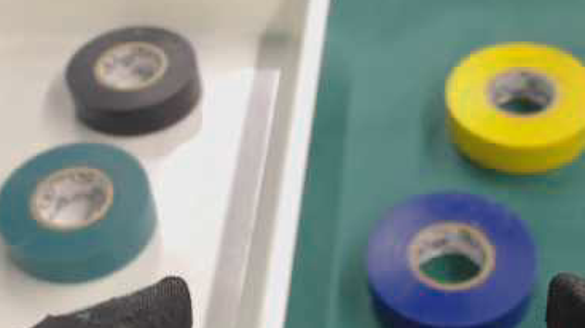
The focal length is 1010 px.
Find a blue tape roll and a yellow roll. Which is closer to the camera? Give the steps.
Blue tape roll: pixel (440, 314), depth ~ 42.2 cm
Yellow roll: pixel (522, 99), depth ~ 52.3 cm
Depths: 42.2 < 52.3
Answer: blue tape roll
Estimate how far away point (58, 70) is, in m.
0.554
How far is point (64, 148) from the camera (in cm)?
48.4
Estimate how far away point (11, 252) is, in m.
0.453
